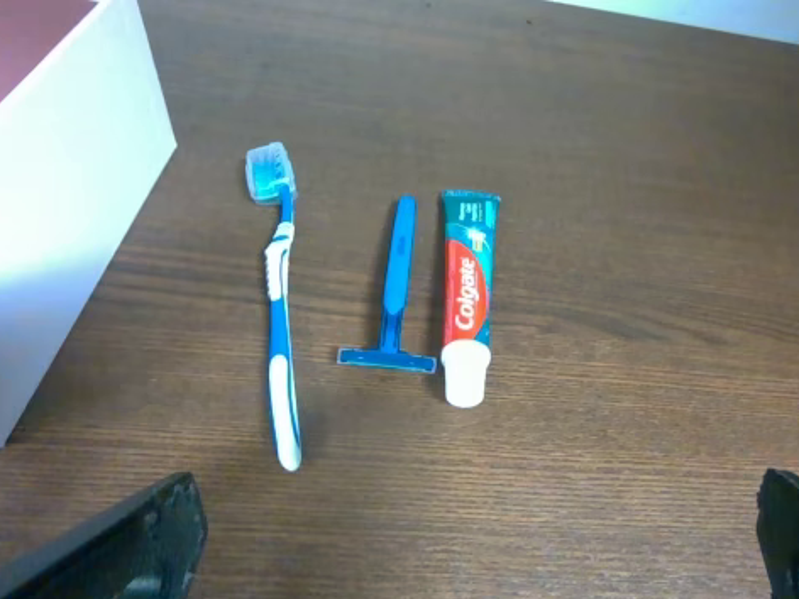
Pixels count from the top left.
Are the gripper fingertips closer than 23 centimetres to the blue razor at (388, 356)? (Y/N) Y
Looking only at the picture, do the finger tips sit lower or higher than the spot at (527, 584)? higher
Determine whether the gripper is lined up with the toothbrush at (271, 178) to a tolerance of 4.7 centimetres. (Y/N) N
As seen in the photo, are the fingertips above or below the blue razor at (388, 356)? below
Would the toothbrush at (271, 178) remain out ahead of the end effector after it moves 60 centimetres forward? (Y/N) N
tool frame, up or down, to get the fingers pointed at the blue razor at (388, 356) down
